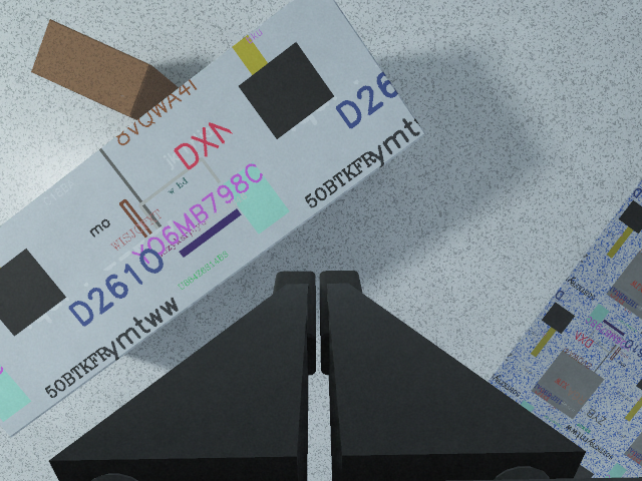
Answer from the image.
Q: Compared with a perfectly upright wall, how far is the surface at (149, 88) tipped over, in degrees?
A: 0
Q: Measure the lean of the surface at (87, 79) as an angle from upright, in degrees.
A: 90
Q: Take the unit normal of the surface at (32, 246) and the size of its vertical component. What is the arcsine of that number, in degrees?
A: 90
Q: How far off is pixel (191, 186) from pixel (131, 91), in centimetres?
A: 6.6
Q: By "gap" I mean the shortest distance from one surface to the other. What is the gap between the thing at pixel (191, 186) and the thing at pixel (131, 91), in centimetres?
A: 1.5
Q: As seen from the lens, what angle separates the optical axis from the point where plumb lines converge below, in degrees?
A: 6
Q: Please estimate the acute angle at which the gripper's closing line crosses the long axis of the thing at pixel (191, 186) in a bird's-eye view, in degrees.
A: 36
